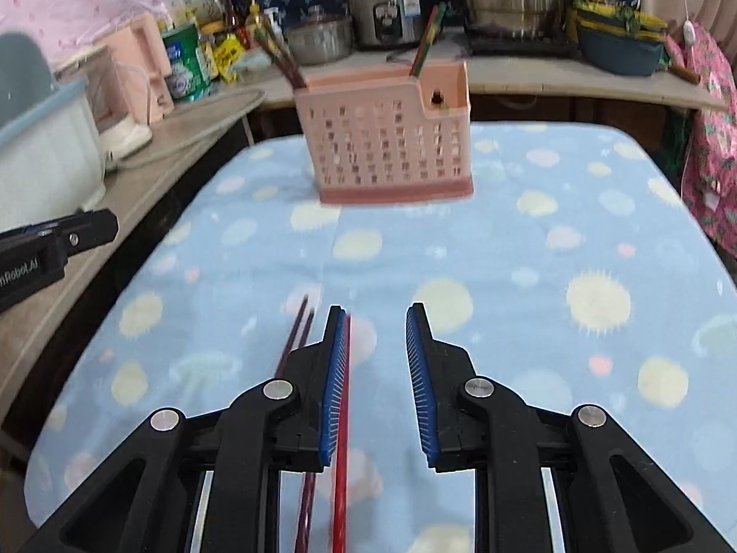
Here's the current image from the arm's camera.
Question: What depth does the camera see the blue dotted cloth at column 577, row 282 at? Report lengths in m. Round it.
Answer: 0.29

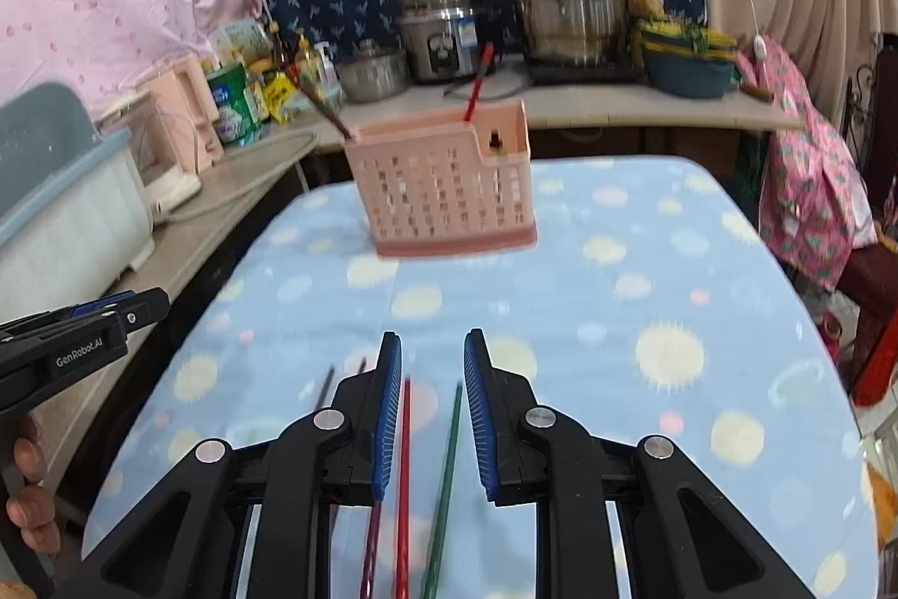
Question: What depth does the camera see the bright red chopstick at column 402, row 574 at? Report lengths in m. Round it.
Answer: 0.18

